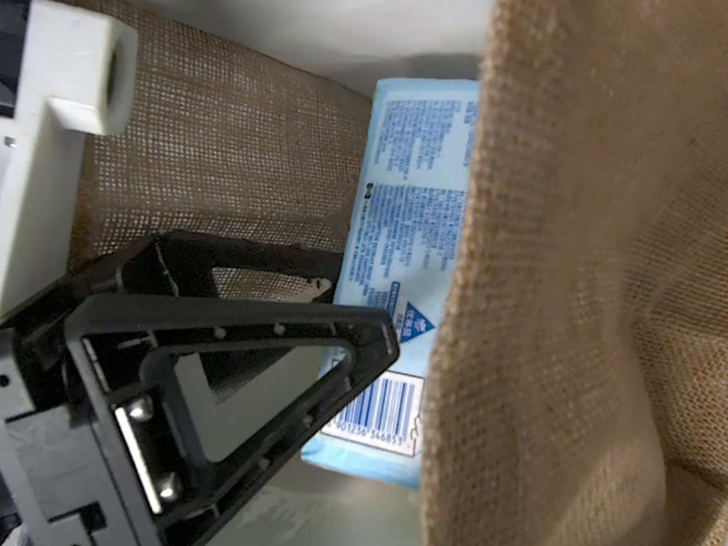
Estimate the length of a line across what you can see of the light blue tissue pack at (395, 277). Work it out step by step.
Physical size ≈ 13.3 cm
Edge pixels: (361, 474), (430, 80)
Apparent size = √((430 - 361)² + (474 - 80)²) = 400 px
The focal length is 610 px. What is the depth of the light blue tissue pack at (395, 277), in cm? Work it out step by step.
Distance from the camera = focal length × physical size / apparent size = 610 × 13.3 / 400 = 20.3 cm
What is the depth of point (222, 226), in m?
0.247
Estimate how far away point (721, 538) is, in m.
0.260
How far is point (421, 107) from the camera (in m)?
0.227
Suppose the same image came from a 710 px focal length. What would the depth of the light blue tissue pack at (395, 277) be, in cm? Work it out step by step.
Distance from the camera = focal length × physical size / apparent size = 710 × 13.3 / 400 = 23.6 cm
